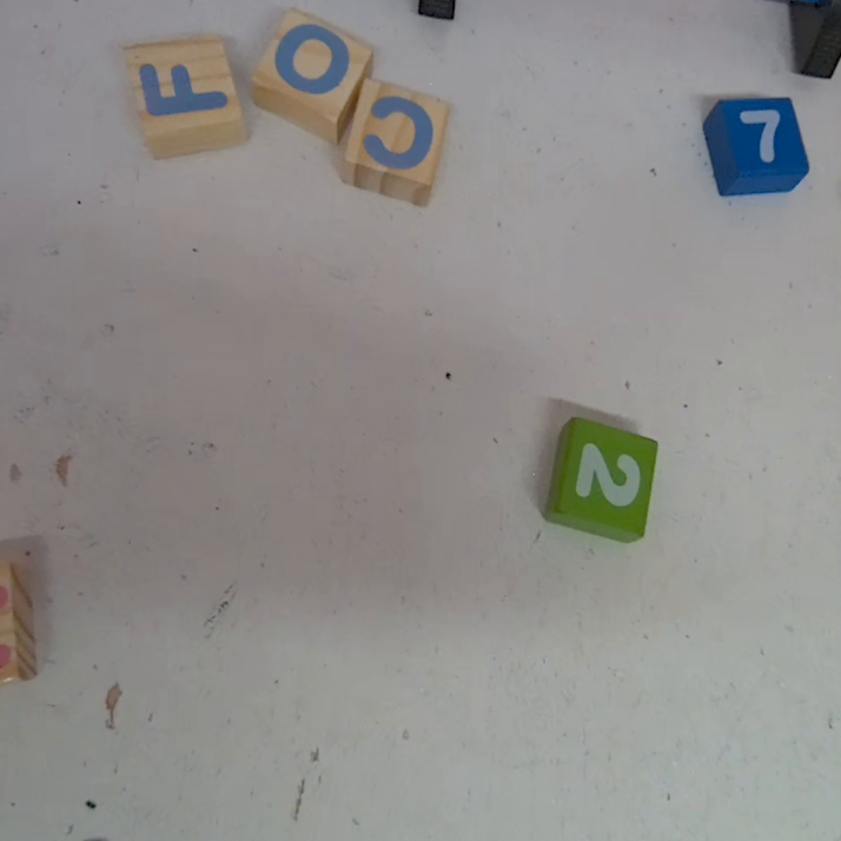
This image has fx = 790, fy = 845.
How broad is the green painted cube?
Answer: 3.1 cm
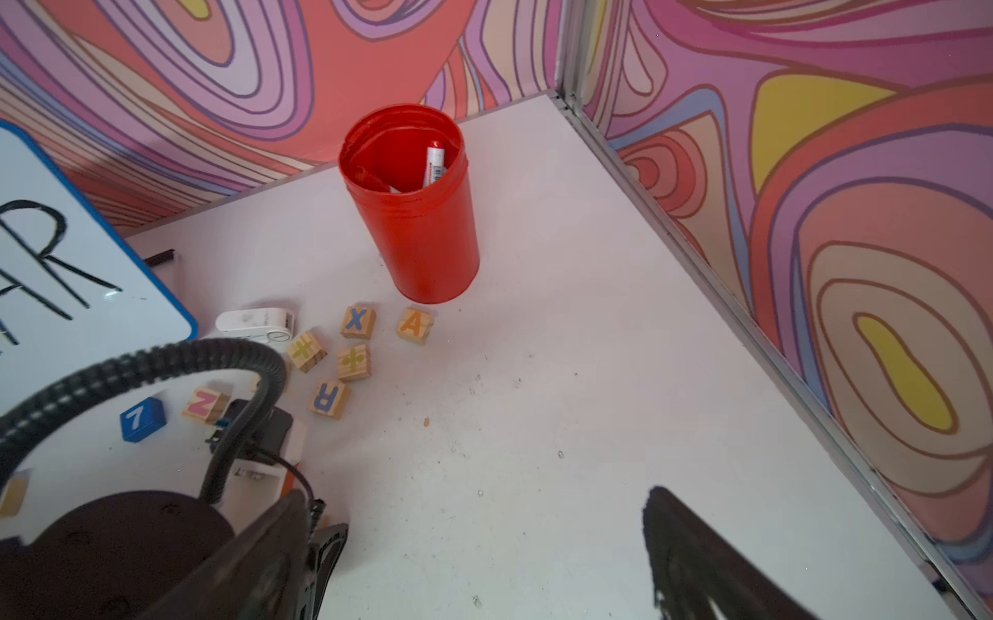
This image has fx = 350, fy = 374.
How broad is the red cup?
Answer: 9.4 cm
